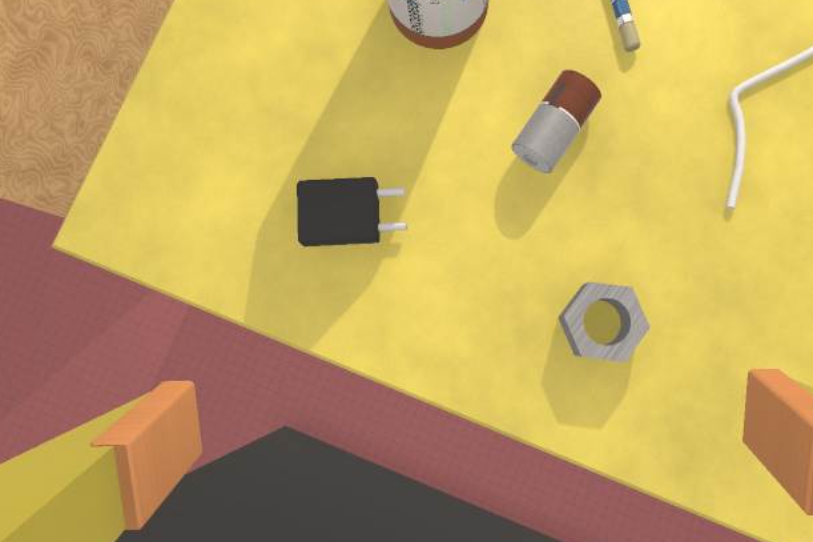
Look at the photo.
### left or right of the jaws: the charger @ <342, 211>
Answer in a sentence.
The answer is left.

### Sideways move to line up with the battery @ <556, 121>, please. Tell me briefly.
Estimate: 4.6 centimeters right.

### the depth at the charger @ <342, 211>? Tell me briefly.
Approximately 33.0 centimeters.

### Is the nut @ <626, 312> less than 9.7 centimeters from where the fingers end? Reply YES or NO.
NO

